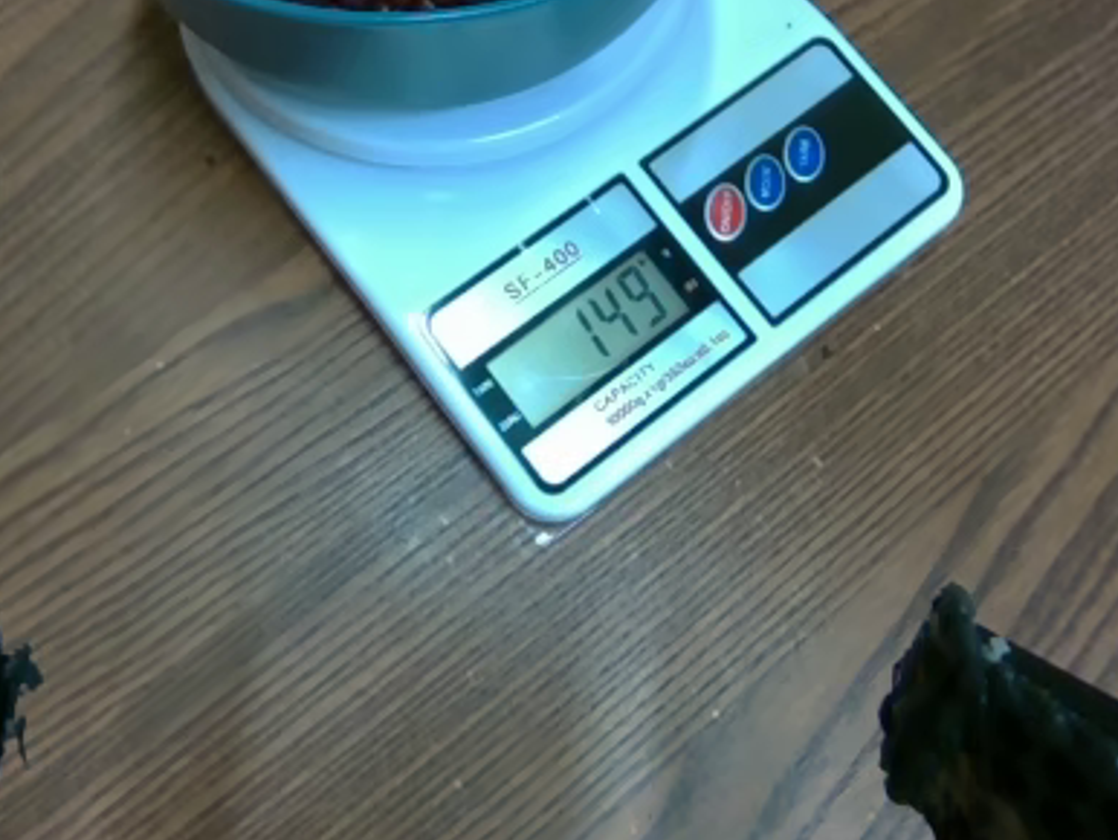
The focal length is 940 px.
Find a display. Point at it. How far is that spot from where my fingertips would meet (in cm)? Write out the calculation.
Where the fingertips would meet: at (460, 660), depth ~ 9.5 cm
Display: at (624, 311), depth ~ 24.0 cm
Forward = object depth - fingertip depth = 24.0 - 9.5 = 14.5 cm
Right of the fingertips ~ 4.0 cm
Down from the fingertips ~ -3.8 cm
Total distance = sqrt(forward**2 + right**2 + down**2) = sqrt(14.5**2 + 4.0**2 + (-3.8)**2) = 15.5 cm
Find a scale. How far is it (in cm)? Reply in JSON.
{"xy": [598, 236], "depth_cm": 24.4}
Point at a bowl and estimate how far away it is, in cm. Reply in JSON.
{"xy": [444, 59], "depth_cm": 18.8}
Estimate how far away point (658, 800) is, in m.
0.219
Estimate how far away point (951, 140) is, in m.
0.276
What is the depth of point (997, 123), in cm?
27.8
